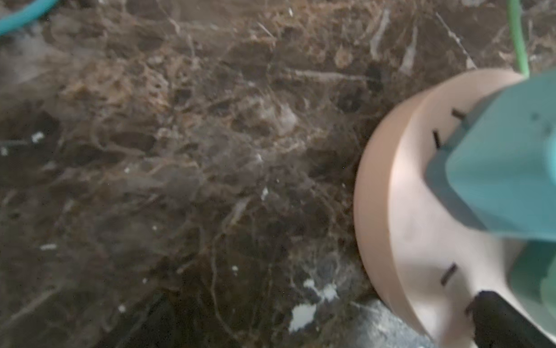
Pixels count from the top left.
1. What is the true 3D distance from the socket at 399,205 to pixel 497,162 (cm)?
Roughly 3.5 cm in a straight line.
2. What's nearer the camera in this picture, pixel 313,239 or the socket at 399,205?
The socket at 399,205 is in front.
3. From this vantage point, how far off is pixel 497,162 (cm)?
That's 6.4 cm.
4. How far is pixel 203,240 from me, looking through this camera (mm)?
Its depth is about 114 mm.
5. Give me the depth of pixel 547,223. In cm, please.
About 6.2 cm.
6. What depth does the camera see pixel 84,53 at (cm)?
It's about 11.0 cm away.
